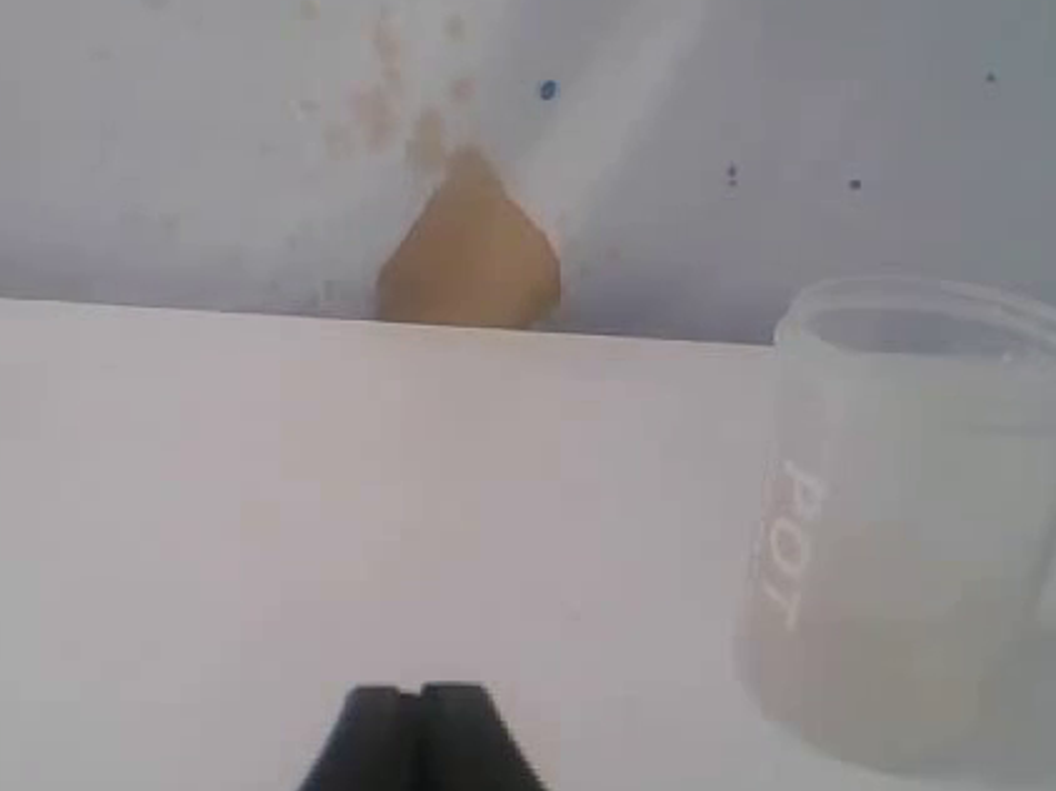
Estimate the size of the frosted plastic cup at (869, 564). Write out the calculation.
Real size ≈ 15.8 cm
Endpoints: (803, 737), (977, 289)
Size in the image = √((977 − 803)² + (737 − 289)²) = 481 px
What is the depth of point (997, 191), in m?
0.716
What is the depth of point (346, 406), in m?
0.626
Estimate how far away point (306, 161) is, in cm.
74.1
